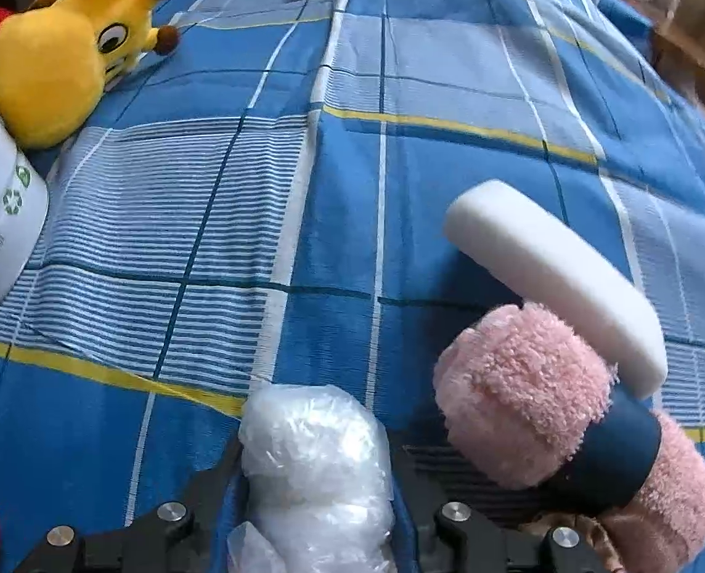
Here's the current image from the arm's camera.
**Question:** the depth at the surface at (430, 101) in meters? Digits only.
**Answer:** 0.202

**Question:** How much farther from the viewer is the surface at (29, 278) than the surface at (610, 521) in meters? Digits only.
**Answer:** 0.062

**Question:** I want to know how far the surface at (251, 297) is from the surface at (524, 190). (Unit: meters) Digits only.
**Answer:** 0.140

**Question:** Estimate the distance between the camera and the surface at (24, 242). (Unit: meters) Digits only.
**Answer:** 0.144

